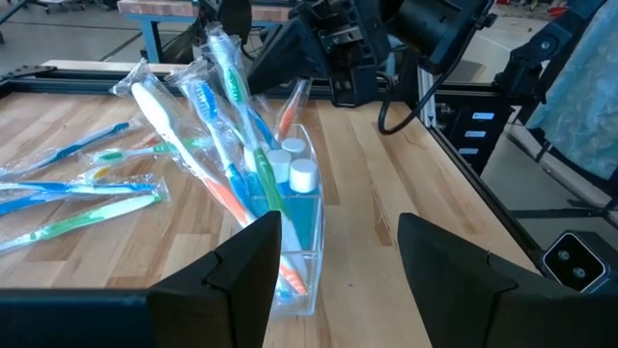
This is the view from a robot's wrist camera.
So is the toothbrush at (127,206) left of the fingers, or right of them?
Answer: left
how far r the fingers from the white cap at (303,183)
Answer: roughly 5.4 inches
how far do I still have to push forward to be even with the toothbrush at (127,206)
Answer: roughly 8.2 inches
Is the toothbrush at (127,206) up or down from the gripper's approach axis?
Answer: down
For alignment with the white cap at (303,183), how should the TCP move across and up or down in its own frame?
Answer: left: 0.6 inches / down: 1.3 inches
